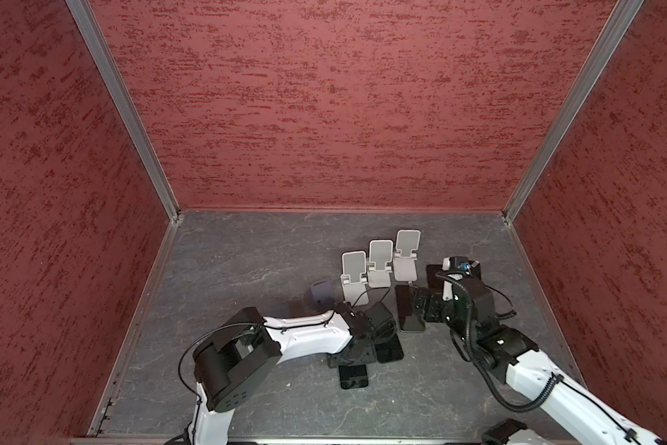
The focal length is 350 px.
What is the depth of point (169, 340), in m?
0.94
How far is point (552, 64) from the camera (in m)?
0.88
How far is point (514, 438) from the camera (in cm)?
64.4
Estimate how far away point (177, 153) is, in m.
1.09
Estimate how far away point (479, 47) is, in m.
0.84
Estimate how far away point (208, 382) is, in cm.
49.8
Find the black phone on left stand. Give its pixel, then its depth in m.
(402, 310), 0.980 m
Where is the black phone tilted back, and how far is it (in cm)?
(396, 351), 90.4 cm
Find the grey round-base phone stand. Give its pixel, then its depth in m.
(321, 292), 0.955 m
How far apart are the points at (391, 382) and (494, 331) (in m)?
0.33
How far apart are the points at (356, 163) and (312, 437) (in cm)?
76.7
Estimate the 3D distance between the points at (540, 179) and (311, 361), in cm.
90.0
